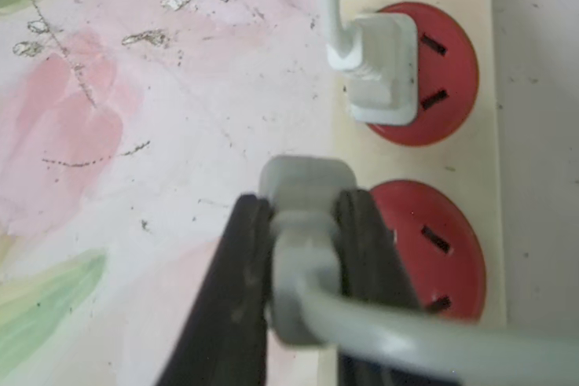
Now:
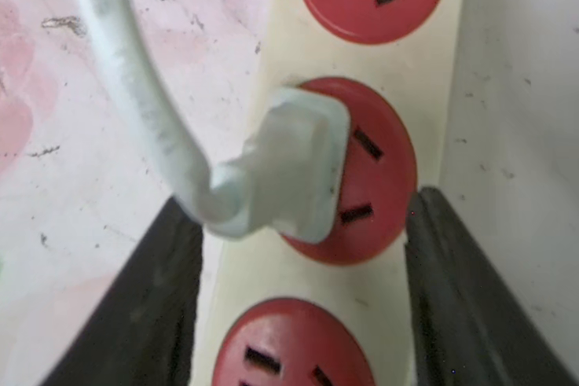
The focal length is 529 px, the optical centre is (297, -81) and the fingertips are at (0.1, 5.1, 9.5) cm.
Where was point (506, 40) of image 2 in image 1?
out of view
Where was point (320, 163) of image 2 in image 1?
[400, 60]
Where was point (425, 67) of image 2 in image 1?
out of view
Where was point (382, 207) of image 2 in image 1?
[454, 90]
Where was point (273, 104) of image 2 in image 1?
[357, 18]
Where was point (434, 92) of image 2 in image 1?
out of view
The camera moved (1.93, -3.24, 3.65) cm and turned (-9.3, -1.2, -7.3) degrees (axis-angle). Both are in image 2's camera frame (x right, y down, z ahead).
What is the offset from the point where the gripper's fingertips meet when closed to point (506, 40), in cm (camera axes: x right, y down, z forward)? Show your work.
Match in image 1: out of view, so can't triangulate
Depth by eye ≈ 14.5 cm
Right of the camera ≈ 5.7 cm
Down from the camera ≈ 3.1 cm
From the fingertips = (right, down, depth) - fingertips = (5.7, 3.1, 14.5) - (0.1, 5.1, 9.5) = (5.6, -2.0, 5.0) cm
Would closing now pinch that exact spot? no
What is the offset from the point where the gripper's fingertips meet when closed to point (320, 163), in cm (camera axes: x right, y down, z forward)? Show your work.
Match in image 1: (400, 60)
Lens distortion: small
Without the rotation = (400, 60) rotated by (9.3, 1.2, 7.3) degrees = (395, -16)
Shift in y = -16 - 163 = -179 px
Pixels from centre = -16 - (-81) = 65 px
Depth = (focal length * move down - pixels from centre * move ahead) / shift = (529 * (-3.24) - 65 * 3.65) / (-179) = (-1713.96 - 237.25) / (-179) = -1951.21 / (-179) = 10.9 cm
Right of the camera ≈ 0.5 cm
Down from the camera ≈ 4.7 cm
From the fingertips = (right, down, depth) - fingertips = (0.5, 4.7, 10.9) - (0.1, 5.1, 9.5) = (0.4, -0.4, 1.4) cm
Would closing now pinch that exact spot? maybe
